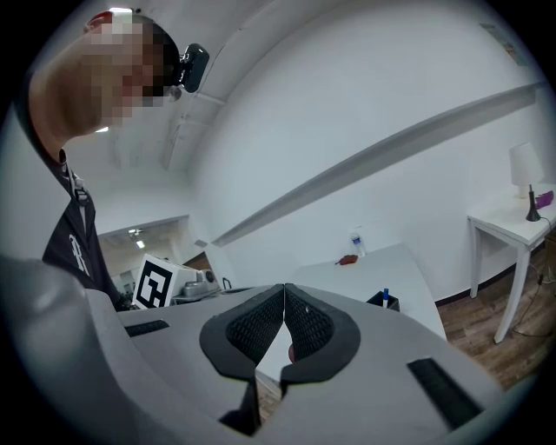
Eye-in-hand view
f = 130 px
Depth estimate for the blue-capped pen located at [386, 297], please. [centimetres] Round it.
Depth: 28cm.

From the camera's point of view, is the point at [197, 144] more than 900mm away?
Yes.

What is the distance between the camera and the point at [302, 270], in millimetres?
Roughly 1084mm.

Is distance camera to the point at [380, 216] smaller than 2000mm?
Yes.

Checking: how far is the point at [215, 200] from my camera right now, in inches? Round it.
Its depth is about 59in.

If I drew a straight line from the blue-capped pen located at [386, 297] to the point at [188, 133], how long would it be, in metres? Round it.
Roughly 2.21m.

